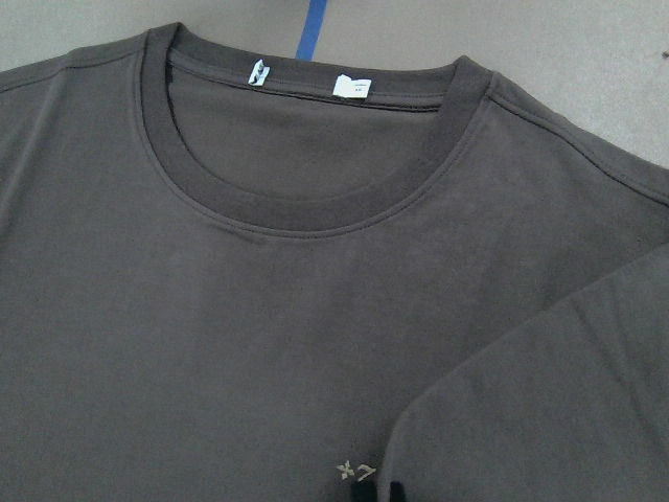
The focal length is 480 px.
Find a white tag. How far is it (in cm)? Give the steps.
Location: (347, 88)
Edge pixels: (336, 84), (368, 90)
Apparent span = sqrt((368 - 336)**2 + (90 - 84)**2) = 33 px
True span ~ 1.8 cm
Distance = focal length * true span / apparent span = 480 * 1.8 / 33 = 26.2 cm
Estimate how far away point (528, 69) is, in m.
0.253
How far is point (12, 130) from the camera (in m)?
0.296
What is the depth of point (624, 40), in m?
0.250
